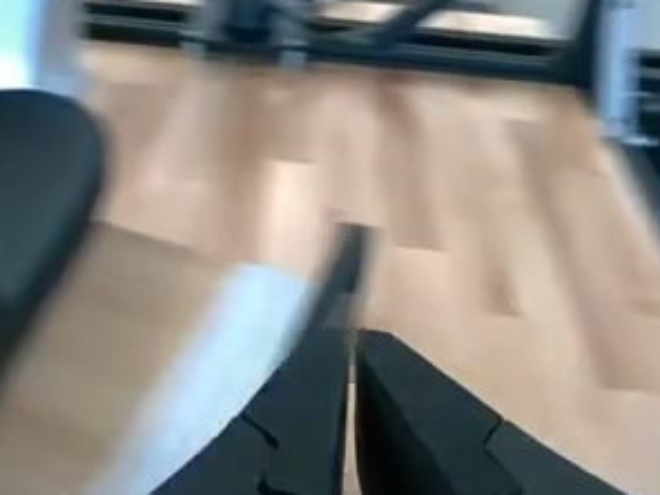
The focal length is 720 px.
Which is further into the scene, the spot at (x=574, y=369) or the spot at (x=542, y=25)?
=> spot at (x=542, y=25)
Where along the depth axis is the spot at (x=56, y=36), counting from the camera in cm? Digits only.
=> 60.1
Estimate the distance that separates the spot at (x=204, y=224) and the spot at (x=542, y=25). Answer in cm. Digits only.
=> 53.4
Order the spot at (x=656, y=99) and the spot at (x=5, y=195) by distance to the camera: which is closest?
=> spot at (x=5, y=195)
Which lies at the greater depth: the spot at (x=531, y=36) or the spot at (x=204, y=224)?
=> spot at (x=531, y=36)
Give the 3D distance separating the spot at (x=656, y=99) and the spot at (x=5, y=195). Answer in cm. Digits only.
=> 71.7
Could you tell me how far apart the spot at (x=531, y=36) and the spot at (x=56, y=36) really are in cm? Digits only.
=> 51.1
